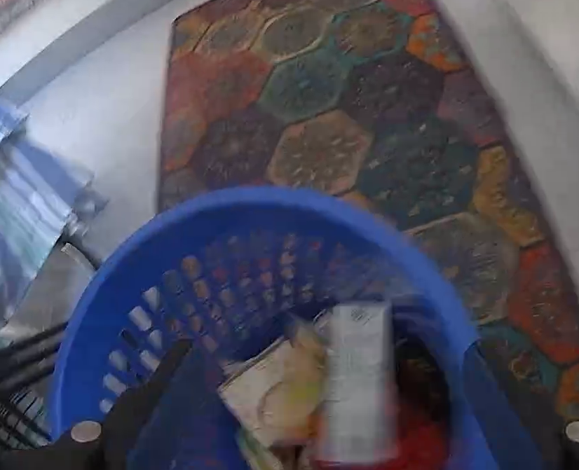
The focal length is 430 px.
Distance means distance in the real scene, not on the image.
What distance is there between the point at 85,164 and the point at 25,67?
432 mm

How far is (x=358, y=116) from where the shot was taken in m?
0.47

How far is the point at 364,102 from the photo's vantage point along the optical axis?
477 millimetres

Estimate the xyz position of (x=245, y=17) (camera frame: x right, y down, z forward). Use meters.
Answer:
(-0.078, -0.354, 0.646)

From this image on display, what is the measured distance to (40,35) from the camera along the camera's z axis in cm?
76.6

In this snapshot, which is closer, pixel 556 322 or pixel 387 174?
pixel 556 322

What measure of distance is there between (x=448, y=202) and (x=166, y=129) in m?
0.41

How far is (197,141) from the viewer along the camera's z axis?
0.56 m

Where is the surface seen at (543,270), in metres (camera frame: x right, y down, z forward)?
(0.219, 0.032, 0.329)

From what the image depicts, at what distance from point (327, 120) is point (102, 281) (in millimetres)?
333

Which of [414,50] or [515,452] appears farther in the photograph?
[414,50]

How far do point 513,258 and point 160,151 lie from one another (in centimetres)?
46.8

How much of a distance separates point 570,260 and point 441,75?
25.7 cm

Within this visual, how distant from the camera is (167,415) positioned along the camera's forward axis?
8.2 centimetres

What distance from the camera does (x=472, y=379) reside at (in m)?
0.09

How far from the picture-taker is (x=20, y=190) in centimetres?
46.6

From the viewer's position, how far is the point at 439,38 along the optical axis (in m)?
0.48

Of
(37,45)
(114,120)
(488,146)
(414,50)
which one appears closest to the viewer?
(488,146)

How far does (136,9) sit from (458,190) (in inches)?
30.57

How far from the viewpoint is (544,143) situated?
14.69 inches

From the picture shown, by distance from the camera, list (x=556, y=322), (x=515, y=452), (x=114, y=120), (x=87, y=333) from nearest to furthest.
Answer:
(x=515, y=452) → (x=87, y=333) → (x=556, y=322) → (x=114, y=120)

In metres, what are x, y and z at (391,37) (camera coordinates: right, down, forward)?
(0.128, -0.256, 0.508)

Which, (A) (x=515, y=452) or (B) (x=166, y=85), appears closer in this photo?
(A) (x=515, y=452)
